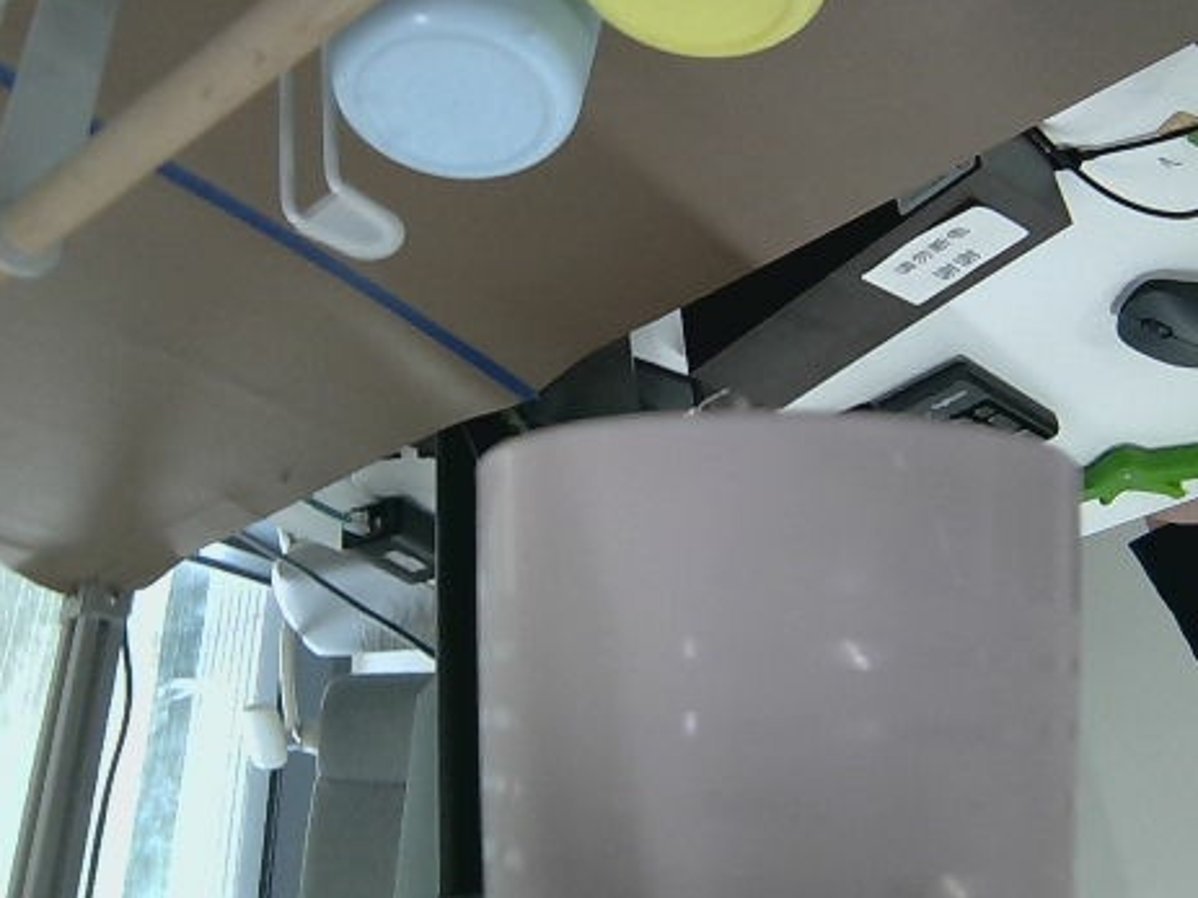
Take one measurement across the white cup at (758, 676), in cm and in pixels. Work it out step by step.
True span: about 5.8 cm
Edges: (482, 676), (1075, 676)
Span in the image = 1075 - 482 = 593 px
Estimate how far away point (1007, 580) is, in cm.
11.0
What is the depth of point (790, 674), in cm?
10.0
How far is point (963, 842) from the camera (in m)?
0.103
